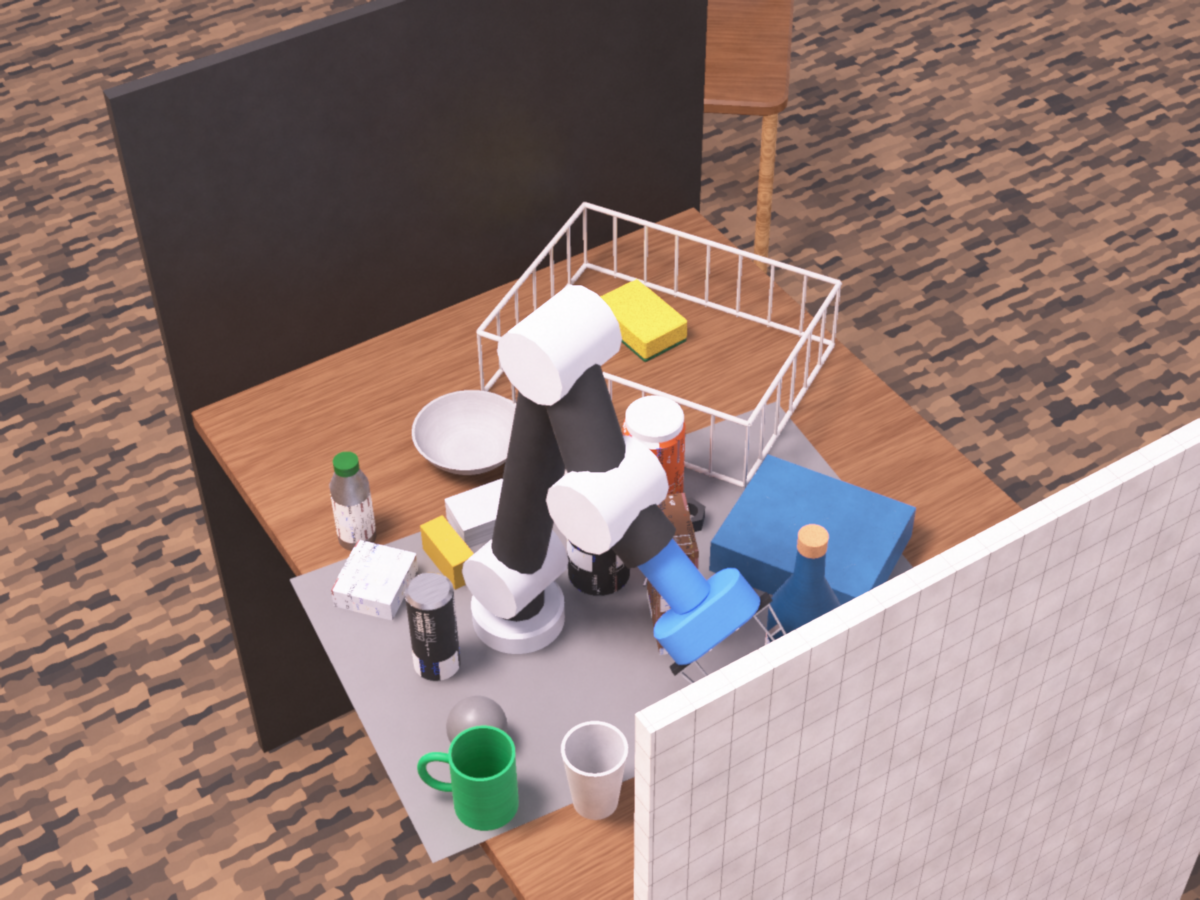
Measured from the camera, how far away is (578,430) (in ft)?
5.737

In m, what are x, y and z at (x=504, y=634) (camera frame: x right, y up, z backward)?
(-0.108, -0.209, -2.079)

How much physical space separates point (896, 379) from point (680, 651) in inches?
70.82

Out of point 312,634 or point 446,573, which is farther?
point 312,634

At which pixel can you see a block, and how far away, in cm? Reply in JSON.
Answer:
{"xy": [445, 549], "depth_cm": 215.8}

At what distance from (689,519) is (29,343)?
202.6 cm

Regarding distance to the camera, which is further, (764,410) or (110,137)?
(110,137)

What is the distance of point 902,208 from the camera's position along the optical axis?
12.740ft

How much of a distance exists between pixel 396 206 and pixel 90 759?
111.5 centimetres

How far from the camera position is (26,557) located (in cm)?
321.2

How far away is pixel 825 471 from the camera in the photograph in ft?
7.552

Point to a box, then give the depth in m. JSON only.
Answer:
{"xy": [799, 502], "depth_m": 2.193}

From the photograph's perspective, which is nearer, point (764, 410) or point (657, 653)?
point (657, 653)

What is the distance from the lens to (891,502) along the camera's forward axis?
86.30 inches

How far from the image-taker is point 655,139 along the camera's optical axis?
2.550 metres

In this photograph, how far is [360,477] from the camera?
7.052 ft

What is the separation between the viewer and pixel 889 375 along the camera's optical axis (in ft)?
11.551

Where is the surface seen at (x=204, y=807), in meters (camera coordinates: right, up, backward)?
(-0.613, -0.554, -2.846)

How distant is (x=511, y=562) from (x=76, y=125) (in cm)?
251.7
